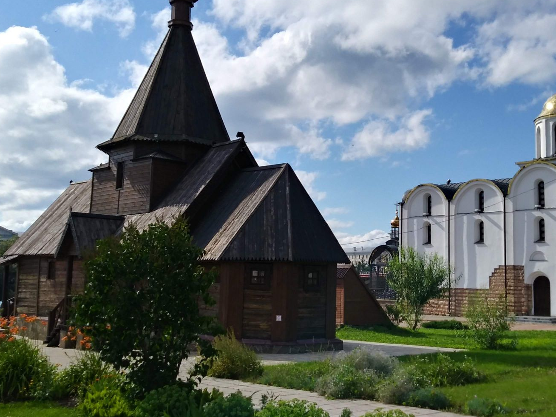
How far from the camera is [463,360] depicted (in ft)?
52.2

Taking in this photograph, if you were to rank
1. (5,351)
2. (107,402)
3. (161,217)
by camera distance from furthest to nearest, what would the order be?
(161,217)
(5,351)
(107,402)

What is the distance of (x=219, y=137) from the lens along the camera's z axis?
82.8ft

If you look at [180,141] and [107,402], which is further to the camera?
[180,141]

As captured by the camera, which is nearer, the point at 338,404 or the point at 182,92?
the point at 338,404

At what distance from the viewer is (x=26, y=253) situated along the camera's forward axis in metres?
25.7

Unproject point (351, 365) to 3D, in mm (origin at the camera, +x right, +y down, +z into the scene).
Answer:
(1380, 2927, 12254)

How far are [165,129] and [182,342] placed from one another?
15328mm

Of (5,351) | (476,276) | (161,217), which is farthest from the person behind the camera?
(476,276)

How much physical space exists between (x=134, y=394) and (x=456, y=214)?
101ft

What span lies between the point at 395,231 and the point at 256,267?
28179 millimetres

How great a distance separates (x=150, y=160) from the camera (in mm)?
23595

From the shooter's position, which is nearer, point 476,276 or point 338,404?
point 338,404

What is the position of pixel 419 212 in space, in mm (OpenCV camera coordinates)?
(8629, 259, 39692)

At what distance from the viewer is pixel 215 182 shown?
22.1 m

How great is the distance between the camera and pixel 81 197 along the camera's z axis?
29487 millimetres

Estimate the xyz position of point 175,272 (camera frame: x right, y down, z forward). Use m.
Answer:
(-1.56, 0.98, 10.26)

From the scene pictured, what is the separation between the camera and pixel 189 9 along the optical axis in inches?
1054

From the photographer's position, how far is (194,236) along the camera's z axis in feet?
67.9

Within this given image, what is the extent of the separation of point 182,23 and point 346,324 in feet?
44.8

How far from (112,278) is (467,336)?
15.0 meters

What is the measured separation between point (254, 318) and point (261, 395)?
7.53m

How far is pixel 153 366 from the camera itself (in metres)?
10.0
